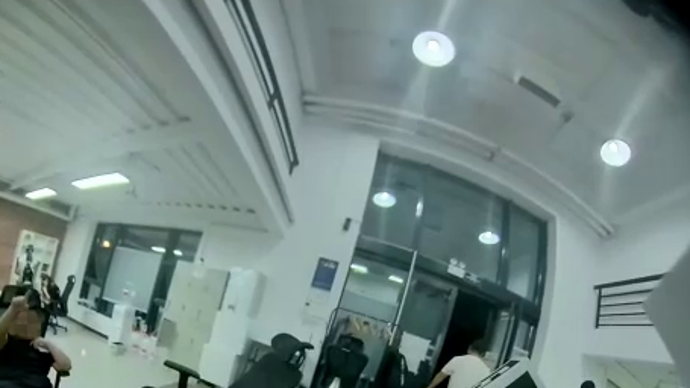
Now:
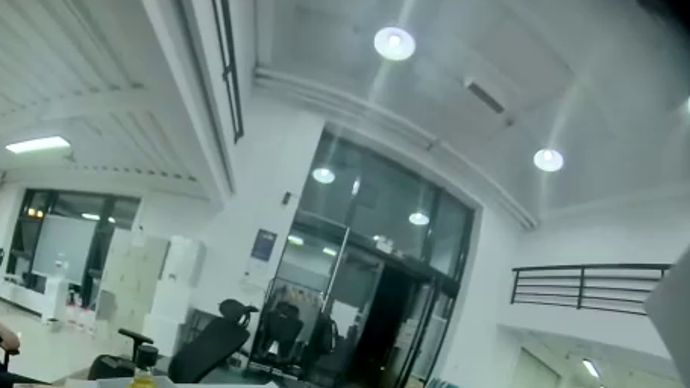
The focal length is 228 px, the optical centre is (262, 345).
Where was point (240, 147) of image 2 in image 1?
[296, 176]
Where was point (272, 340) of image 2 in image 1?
[333, 376]
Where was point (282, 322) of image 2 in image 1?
[345, 356]
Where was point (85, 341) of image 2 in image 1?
[146, 366]
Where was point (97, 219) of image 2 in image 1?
[163, 251]
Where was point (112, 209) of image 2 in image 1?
[177, 243]
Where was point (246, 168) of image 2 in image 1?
[303, 197]
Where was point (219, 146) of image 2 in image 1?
[273, 175]
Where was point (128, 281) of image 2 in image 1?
[188, 310]
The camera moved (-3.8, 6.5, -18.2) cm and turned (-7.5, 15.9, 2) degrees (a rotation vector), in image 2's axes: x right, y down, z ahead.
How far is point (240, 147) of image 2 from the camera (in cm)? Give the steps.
Same point in image 1: (296, 176)
Lens distortion: too large to triangulate
Depth by eye ≈ 299.9 cm
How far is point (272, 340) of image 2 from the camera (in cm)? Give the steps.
Same point in image 1: (333, 376)
Lens distortion: small
With the camera's turn undone = (333, 376) rotated by (7.5, -15.9, -2) degrees = (268, 344)
Shift in x = 268 − 272 = -4 px, too small to triangulate
Depth by eye ≈ 296.5 cm
